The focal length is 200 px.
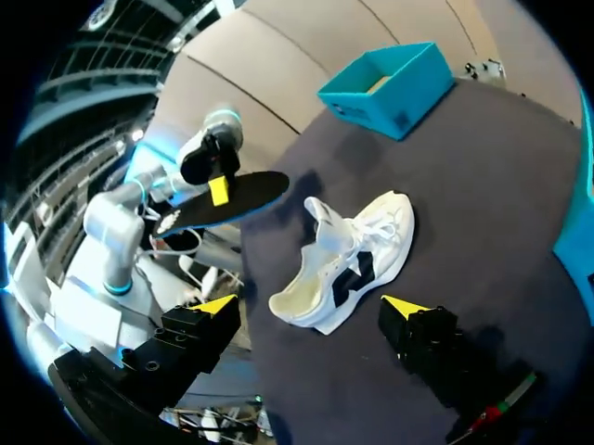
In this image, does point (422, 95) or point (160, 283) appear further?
point (160, 283)

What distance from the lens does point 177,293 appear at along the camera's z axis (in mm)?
2339

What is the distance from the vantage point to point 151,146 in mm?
1358

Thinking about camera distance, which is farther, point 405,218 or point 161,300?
point 161,300

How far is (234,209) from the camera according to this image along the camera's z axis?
0.786ft

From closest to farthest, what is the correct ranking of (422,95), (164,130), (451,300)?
(451,300) → (422,95) → (164,130)

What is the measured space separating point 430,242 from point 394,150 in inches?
9.75

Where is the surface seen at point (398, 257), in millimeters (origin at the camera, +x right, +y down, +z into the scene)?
(137, 45, 277)

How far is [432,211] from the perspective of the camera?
0.943 feet

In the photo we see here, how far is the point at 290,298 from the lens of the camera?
0.310 meters

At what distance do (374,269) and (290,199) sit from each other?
16.78 inches

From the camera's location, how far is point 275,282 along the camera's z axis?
50.7cm

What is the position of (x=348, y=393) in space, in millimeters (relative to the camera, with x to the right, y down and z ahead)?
(65, 279, 237)

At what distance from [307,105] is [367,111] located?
1347mm

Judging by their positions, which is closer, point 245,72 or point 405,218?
point 405,218

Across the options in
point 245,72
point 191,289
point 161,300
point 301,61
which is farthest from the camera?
point 191,289

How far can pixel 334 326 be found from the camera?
1.037ft

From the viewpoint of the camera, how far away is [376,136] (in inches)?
18.70

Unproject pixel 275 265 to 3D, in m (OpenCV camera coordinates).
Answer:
(-0.098, 0.106, 0.541)

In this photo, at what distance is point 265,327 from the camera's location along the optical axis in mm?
450

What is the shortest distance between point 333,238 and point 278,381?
0.363 meters

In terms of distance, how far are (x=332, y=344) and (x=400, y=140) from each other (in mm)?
473

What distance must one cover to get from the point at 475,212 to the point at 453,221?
0.043 meters
